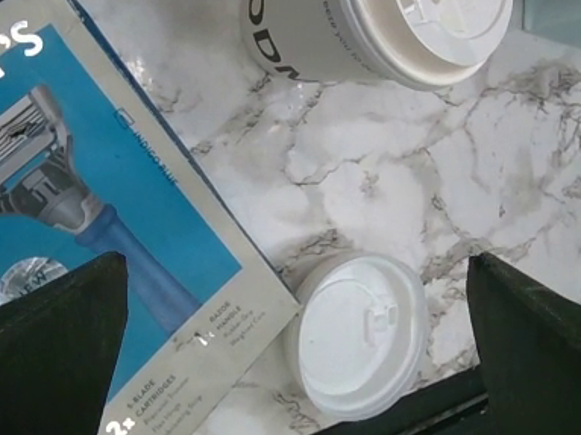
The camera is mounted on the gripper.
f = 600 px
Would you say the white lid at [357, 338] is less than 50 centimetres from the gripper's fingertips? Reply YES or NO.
YES

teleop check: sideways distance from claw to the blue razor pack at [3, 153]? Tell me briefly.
Around 11.3 centimetres left.

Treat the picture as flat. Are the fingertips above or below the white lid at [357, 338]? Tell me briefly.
The fingertips appear above the white lid at [357, 338] in the picture.

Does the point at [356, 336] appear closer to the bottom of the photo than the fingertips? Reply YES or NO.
YES.

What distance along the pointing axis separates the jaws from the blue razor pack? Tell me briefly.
About 7.2 centimetres, forward only.

